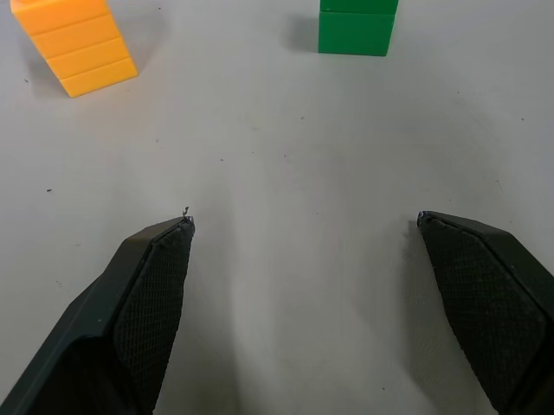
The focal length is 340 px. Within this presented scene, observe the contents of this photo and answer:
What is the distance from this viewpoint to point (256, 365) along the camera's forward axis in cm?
8.5

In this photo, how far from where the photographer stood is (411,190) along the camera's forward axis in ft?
0.36

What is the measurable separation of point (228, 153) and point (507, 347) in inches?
3.76

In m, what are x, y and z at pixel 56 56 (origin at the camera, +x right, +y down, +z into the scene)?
(-0.084, -0.058, 0.128)

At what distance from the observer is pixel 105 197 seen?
114 mm

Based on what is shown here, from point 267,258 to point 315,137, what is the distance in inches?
1.97

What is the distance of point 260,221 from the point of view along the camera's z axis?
106mm

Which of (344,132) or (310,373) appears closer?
(310,373)

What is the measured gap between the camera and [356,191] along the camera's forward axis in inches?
4.39

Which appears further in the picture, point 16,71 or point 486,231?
point 16,71

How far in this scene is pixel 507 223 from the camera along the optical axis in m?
0.10

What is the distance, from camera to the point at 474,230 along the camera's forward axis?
0.252 ft

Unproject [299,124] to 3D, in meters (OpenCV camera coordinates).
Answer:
(0.008, -0.031, 0.128)

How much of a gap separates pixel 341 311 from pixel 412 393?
0.03m

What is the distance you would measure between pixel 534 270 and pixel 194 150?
104 mm

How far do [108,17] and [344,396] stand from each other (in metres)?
0.15

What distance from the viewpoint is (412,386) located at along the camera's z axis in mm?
80

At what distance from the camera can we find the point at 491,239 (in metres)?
0.07

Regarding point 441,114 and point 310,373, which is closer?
point 310,373

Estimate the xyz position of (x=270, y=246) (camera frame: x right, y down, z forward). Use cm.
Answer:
(-0.2, 1.1, 10.2)

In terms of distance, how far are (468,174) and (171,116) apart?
110mm
